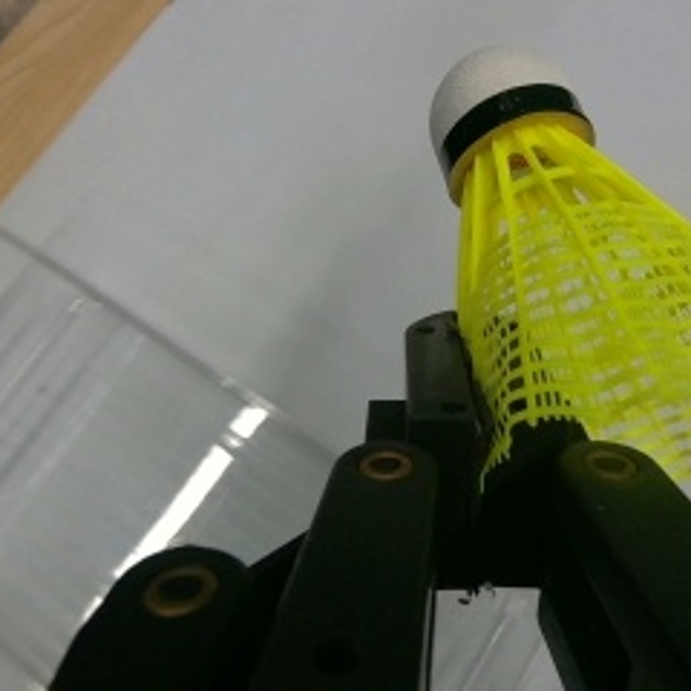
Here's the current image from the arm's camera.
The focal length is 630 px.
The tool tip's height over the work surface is 169 mm.
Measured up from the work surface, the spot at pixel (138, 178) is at 0 mm.
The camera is 282 mm above the work surface.
